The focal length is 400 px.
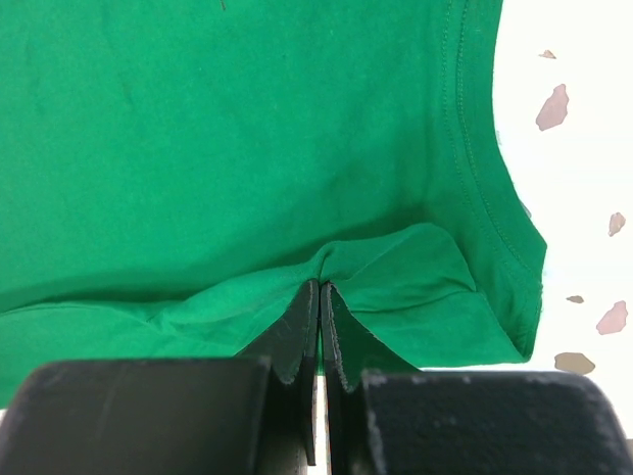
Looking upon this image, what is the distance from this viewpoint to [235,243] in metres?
0.275

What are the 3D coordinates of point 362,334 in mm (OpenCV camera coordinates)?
(11, 22, 92)

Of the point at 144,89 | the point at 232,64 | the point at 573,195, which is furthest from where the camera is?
the point at 144,89

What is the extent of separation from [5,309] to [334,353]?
0.416 meters

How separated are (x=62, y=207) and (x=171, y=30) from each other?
16.6 cm

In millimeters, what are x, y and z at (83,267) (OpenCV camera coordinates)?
(-190, 24, 327)

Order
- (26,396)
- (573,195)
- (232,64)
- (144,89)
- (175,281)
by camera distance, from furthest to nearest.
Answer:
(175,281) → (144,89) → (232,64) → (573,195) → (26,396)

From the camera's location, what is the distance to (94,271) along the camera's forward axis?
324 millimetres

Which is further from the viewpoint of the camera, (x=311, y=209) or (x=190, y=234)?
(x=190, y=234)

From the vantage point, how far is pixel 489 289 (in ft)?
0.742

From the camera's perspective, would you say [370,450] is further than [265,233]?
No

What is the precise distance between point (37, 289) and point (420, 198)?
335 mm

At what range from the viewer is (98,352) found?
1.148ft

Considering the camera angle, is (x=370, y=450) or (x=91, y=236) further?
(x=91, y=236)

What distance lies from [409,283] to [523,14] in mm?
147

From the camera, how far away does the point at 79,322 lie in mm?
343

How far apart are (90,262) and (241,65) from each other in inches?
7.91

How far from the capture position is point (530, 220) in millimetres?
213

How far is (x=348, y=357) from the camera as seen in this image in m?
0.079

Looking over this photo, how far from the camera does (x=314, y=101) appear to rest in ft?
0.762

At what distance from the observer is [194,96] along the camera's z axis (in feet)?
0.836

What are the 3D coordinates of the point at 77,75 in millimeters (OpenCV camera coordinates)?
(-164, -111, 277)

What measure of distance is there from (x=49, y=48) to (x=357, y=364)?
12.48 inches
